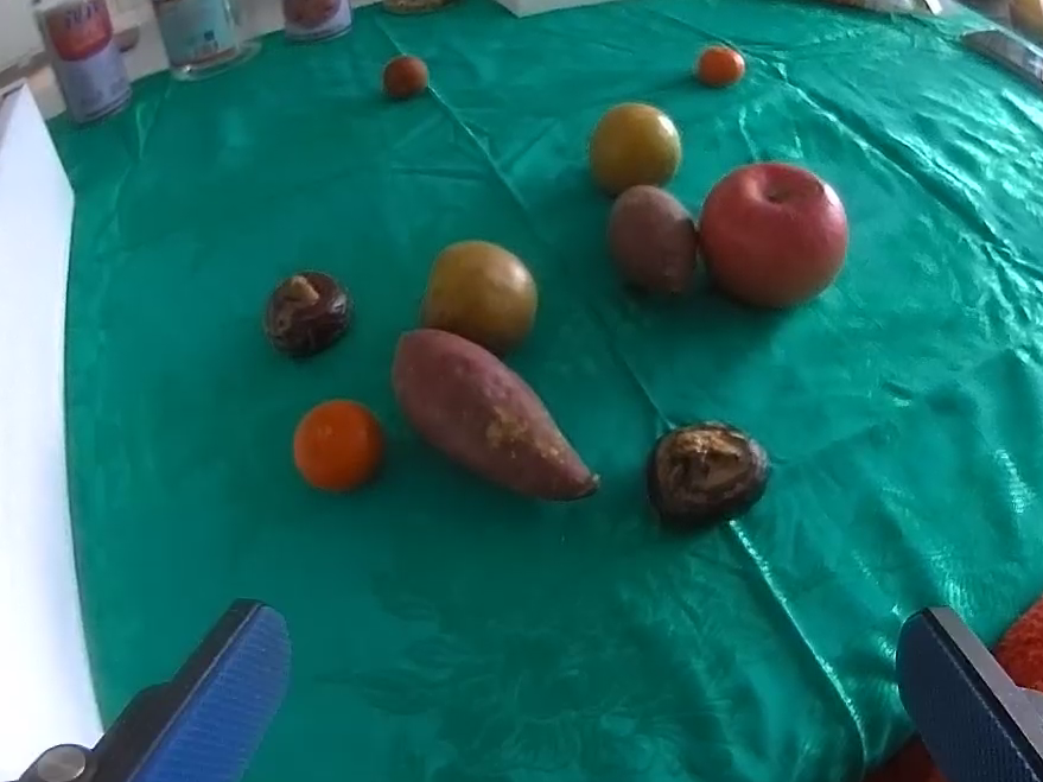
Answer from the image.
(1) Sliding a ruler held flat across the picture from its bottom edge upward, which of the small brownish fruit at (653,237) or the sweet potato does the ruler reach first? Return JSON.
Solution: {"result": "the sweet potato"}
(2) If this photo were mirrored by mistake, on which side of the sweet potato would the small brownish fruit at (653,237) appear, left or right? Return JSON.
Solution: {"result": "left"}
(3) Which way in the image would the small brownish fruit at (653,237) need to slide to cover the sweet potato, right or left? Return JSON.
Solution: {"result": "left"}
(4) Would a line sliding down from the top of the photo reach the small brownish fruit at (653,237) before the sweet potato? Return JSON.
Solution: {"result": "yes"}
